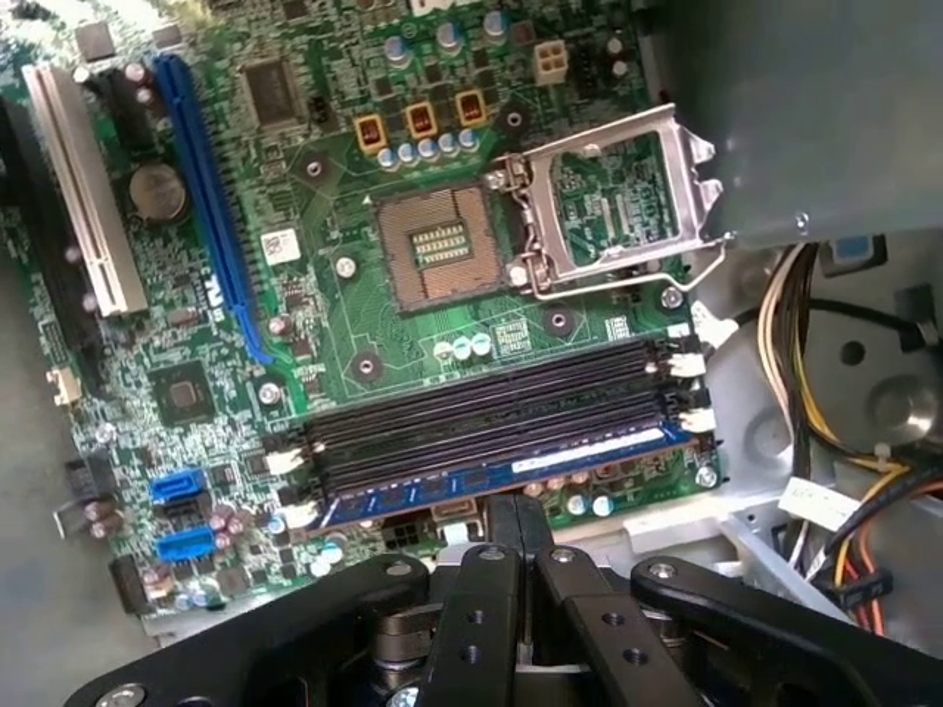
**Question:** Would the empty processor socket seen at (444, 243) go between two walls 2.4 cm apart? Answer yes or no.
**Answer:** no

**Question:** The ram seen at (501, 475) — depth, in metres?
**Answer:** about 0.203 m

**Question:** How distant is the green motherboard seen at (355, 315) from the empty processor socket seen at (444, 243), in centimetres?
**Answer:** about 4.3 cm

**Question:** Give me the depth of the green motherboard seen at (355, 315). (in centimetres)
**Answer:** about 22.0 cm

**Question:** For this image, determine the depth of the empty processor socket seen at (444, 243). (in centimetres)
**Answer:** about 21.6 cm

